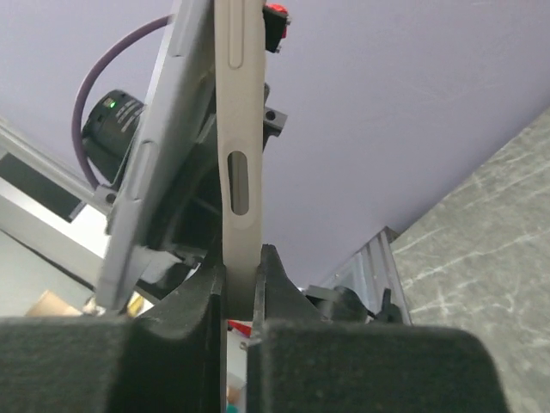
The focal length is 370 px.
Question: Looking at this photo, would you say pixel (457, 319) is nearer to the camera than pixel (491, 32)? Return a boolean.
Answer: True

Question: What's the z-distance of pixel (270, 222) from the camera?
Answer: Close to 29.1 inches.

Question: Pixel (450, 315) — depth?
Answer: Close to 18.3 inches.

Question: closer to camera: pixel (200, 64) or pixel (410, 150)?
Answer: Pretty sure it's pixel (200, 64).

